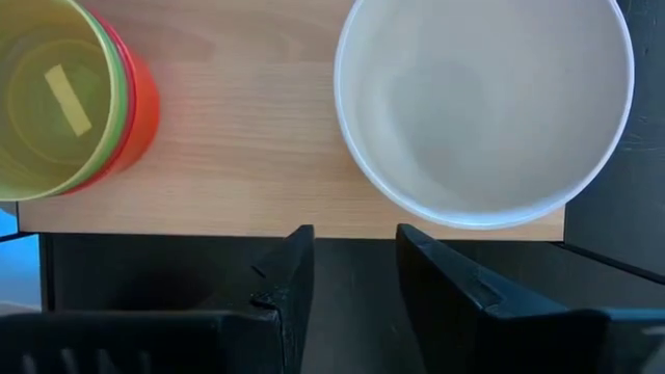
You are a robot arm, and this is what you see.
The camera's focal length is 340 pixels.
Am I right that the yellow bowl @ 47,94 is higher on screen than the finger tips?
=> yes
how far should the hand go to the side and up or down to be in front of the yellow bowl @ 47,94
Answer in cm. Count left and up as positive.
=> [19.6, 3.5]
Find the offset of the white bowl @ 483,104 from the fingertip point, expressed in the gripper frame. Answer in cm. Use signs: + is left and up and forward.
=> [-9.5, 2.6, 14.6]
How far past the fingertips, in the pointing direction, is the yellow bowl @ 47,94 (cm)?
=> 12.9
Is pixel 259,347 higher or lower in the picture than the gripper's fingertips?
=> lower
